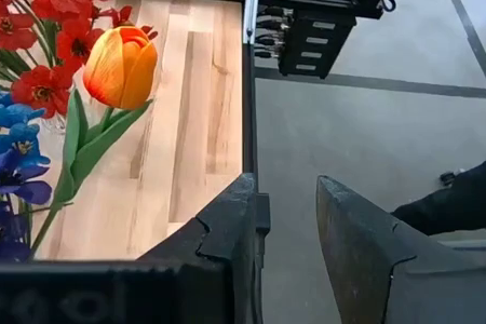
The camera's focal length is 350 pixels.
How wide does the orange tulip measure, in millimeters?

31 mm

